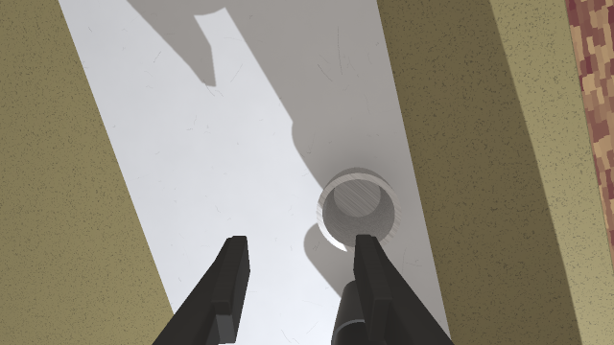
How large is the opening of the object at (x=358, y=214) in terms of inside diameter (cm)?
roughly 4.8 centimeters
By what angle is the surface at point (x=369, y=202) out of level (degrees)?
roughly 0 degrees
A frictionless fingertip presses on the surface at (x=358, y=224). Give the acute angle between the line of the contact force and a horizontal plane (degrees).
roughly 8 degrees
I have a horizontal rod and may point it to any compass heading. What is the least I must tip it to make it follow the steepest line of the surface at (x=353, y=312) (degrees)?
roughly 85 degrees
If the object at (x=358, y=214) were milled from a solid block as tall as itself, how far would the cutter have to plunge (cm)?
roughly 5.0 centimeters
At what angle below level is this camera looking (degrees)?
roughly 76 degrees
